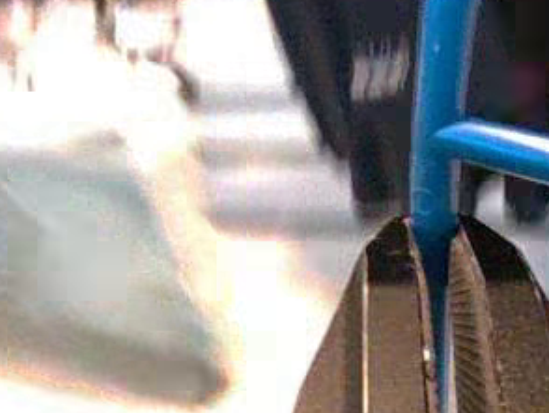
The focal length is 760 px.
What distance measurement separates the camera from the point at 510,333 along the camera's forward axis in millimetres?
76

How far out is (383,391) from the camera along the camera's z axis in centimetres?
7.6

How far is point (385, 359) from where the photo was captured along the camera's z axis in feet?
0.260

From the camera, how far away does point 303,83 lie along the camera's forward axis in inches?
27.90

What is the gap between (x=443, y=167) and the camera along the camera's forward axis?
97 millimetres

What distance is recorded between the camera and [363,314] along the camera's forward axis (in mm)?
88

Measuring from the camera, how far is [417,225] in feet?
0.340

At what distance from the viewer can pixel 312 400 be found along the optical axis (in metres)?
0.084

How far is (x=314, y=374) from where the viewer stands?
0.288ft

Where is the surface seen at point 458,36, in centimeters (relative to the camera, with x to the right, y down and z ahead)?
(2.3, -2.1, 9.1)
